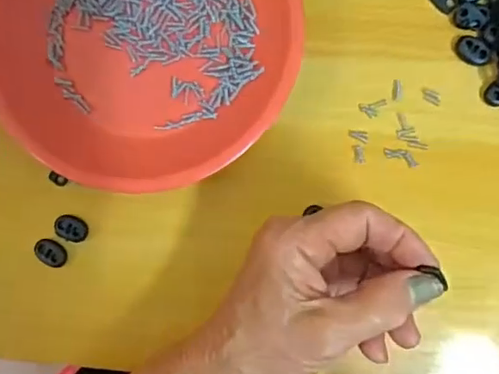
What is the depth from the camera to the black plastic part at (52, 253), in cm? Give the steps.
Edges: (34, 253), (67, 253)
Actual size across the line of sight ≈ 2.1 cm
Size in the image = 67 - 34 = 33 px
Focal length ≈ 520 px
Depth = focal length · actual size / size in the image = 520 · 2.1 / 33 = 33.1 cm
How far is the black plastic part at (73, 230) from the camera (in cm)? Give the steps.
Edges: (54, 228), (89, 228)
Actual size across the line of sight ≈ 2.2 cm
Size in the image = 89 - 54 = 35 px
Depth = focal length · actual size / size in the image = 520 · 2.2 / 35 = 32.7 cm
